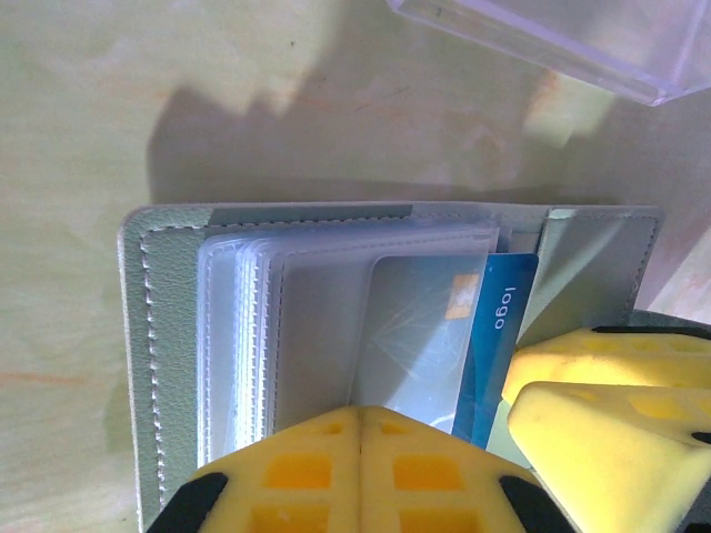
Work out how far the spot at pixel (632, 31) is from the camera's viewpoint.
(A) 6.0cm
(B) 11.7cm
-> B
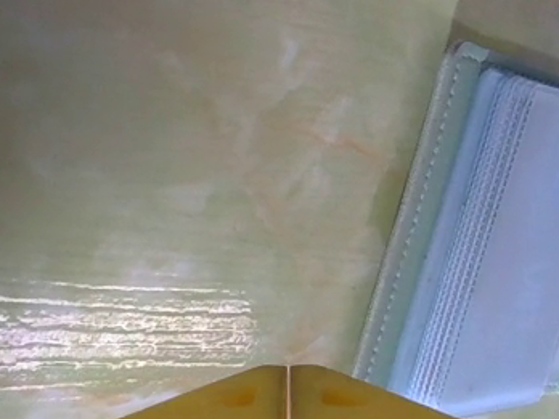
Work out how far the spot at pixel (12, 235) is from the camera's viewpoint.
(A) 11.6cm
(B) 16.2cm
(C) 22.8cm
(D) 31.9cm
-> A
